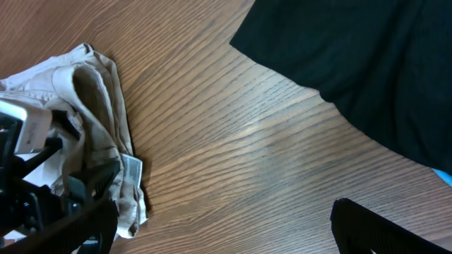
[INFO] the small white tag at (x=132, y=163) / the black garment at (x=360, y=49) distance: 0.28 m
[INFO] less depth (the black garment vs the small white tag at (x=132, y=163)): the black garment
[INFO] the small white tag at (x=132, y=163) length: 0.04 m
